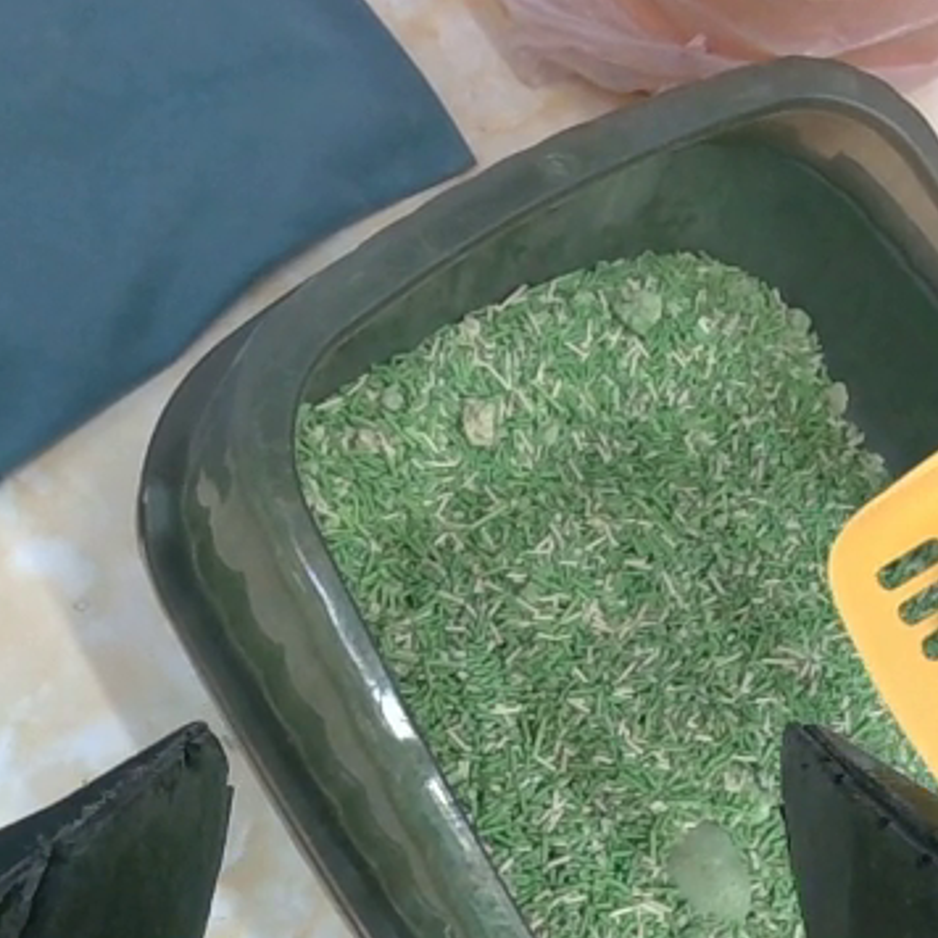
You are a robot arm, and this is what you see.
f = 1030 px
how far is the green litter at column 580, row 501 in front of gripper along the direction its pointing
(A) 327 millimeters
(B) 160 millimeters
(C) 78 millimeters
B

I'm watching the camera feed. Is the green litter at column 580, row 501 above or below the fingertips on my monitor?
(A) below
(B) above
B

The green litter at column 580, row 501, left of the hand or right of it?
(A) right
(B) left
A

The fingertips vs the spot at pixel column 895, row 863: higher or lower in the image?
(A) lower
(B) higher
B

